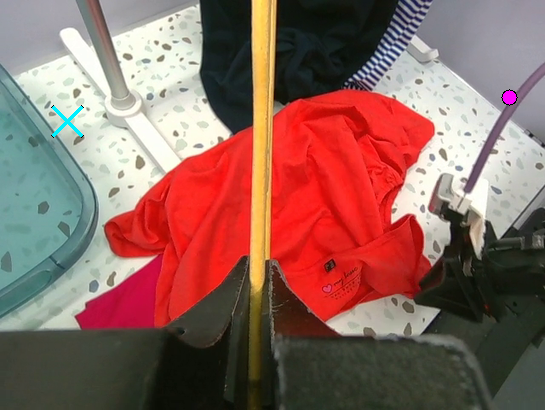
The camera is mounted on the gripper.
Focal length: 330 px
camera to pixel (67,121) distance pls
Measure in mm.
Somewhere near 510 millimetres.
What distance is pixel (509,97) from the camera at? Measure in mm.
678 millimetres.
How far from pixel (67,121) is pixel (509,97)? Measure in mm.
829 millimetres
